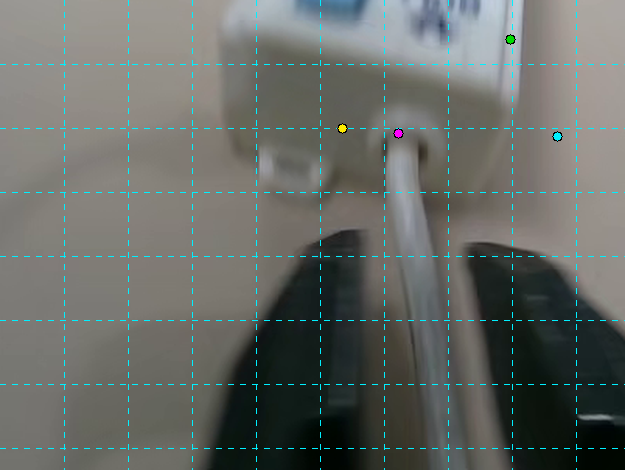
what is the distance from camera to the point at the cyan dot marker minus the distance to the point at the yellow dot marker around 0.039 metres
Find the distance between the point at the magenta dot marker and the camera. around 0.120 metres
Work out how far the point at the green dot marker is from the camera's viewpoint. around 0.112 metres
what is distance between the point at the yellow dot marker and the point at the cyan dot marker around 0.071 metres
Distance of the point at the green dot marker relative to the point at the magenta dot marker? around 0.028 metres
